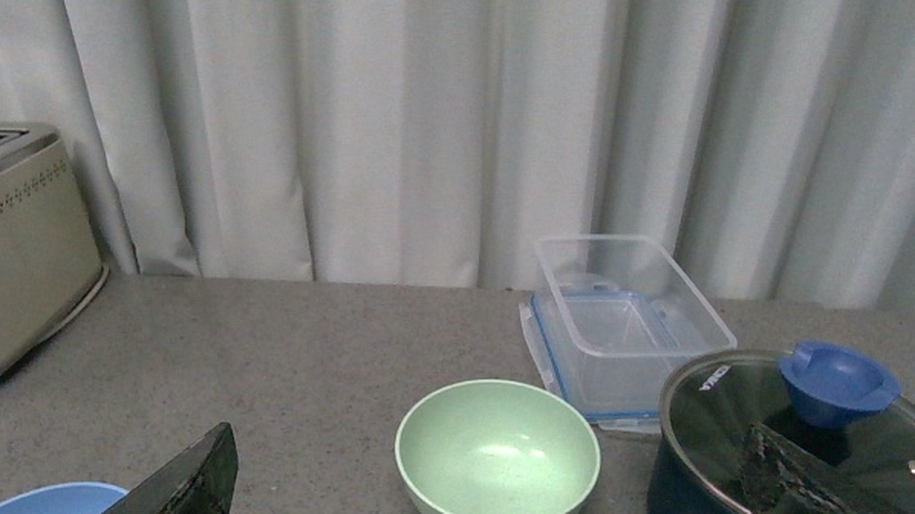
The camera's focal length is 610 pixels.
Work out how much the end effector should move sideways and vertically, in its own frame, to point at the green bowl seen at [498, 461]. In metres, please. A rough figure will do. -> 0.04 m to the right, 0.26 m down
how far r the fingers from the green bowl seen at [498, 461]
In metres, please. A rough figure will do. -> 0.37 m
